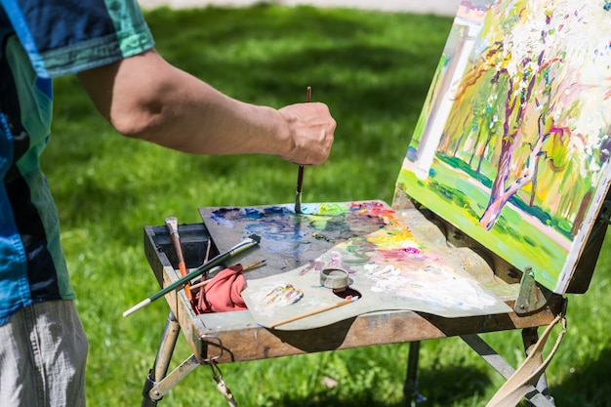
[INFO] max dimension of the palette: 0.46 meters
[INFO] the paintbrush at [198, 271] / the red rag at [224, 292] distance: 0.05 meters
